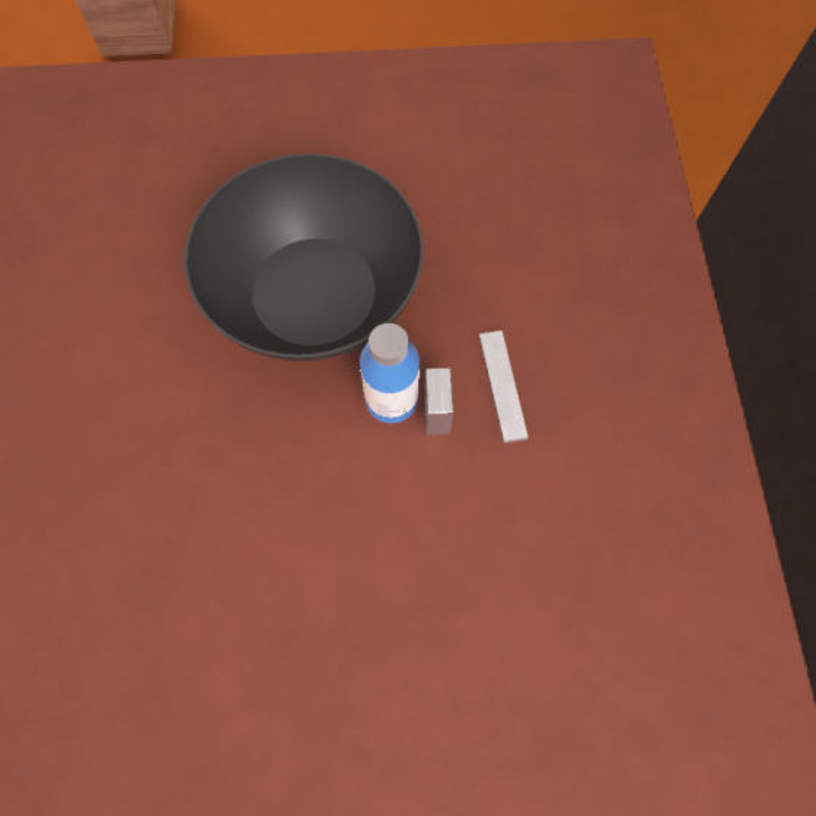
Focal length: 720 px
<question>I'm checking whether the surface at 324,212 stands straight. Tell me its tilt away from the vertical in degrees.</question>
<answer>39</answer>
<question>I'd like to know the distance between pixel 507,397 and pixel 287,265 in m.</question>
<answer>0.25</answer>
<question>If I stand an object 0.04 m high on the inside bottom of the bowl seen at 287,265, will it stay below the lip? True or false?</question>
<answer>True.</answer>
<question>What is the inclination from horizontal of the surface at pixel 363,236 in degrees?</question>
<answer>49</answer>
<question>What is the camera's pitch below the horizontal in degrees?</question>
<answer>69</answer>
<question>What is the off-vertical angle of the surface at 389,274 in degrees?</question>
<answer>40</answer>
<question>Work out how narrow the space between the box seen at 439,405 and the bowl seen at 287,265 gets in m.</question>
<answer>0.05</answer>
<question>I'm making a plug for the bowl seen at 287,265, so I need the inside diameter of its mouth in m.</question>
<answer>0.20</answer>
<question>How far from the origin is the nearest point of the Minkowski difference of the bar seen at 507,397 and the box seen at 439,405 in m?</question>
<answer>0.04</answer>
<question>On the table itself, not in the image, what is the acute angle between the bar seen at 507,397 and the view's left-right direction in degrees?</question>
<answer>80</answer>
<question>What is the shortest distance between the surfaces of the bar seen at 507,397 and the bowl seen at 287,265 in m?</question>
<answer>0.08</answer>
